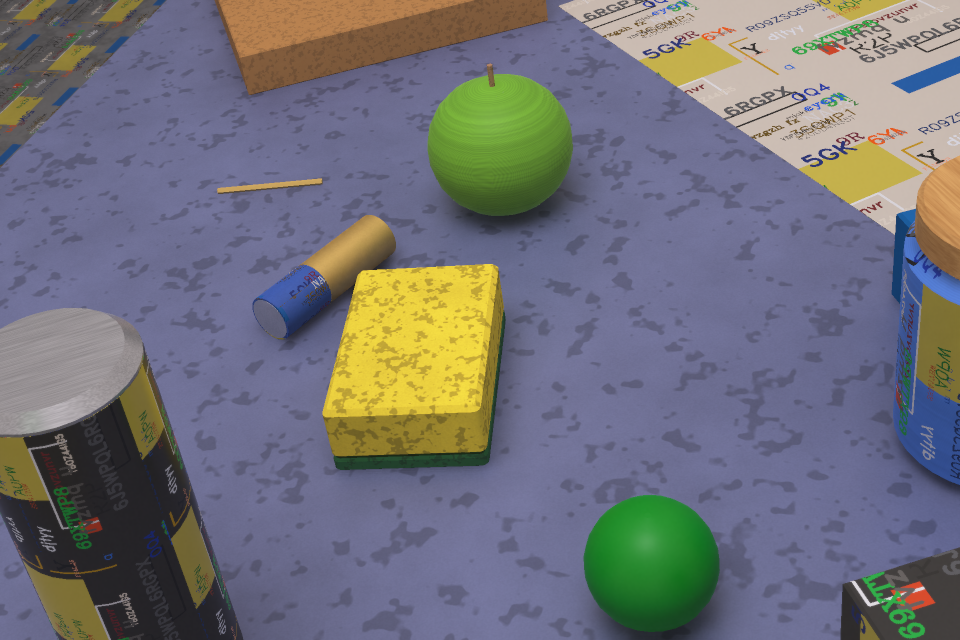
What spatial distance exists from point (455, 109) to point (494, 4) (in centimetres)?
18.6

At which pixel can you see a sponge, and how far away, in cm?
(417,369), 53.8 cm

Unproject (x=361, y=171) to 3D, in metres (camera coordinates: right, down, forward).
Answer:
(-0.058, -0.073, 0.713)

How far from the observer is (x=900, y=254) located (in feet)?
1.85

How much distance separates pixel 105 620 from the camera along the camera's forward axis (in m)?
0.42

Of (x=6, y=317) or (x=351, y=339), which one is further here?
(x=6, y=317)

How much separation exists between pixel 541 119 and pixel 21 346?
0.960 ft

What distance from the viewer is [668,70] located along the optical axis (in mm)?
754

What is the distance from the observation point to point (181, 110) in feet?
2.58

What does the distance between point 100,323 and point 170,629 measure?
0.10m

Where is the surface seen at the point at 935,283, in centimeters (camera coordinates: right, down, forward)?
(14.3, -1.1, 45.6)

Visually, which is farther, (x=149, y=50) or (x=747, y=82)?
(x=149, y=50)

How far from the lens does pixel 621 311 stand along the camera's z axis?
0.60 meters

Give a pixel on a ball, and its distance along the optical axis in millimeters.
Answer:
(651, 563), 437 millimeters

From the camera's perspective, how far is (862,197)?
641 mm

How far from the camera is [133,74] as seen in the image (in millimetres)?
829

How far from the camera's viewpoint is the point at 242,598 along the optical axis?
19.58 inches

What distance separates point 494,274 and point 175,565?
8.08 inches

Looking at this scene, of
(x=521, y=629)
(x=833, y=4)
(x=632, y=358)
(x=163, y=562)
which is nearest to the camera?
(x=163, y=562)
